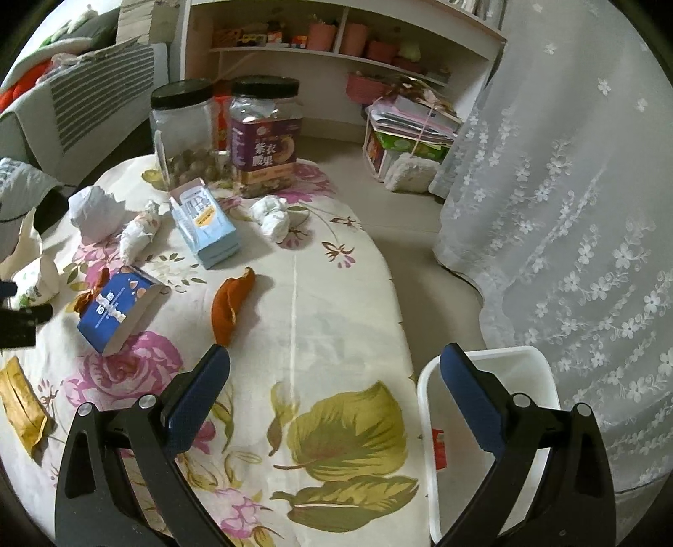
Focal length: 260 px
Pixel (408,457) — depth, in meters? 0.18 m
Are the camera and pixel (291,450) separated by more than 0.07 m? yes
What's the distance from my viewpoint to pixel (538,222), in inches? 18 in
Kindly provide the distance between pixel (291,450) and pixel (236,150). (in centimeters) 35 cm
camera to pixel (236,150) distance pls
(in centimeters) 30 cm
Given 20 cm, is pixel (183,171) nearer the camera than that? no
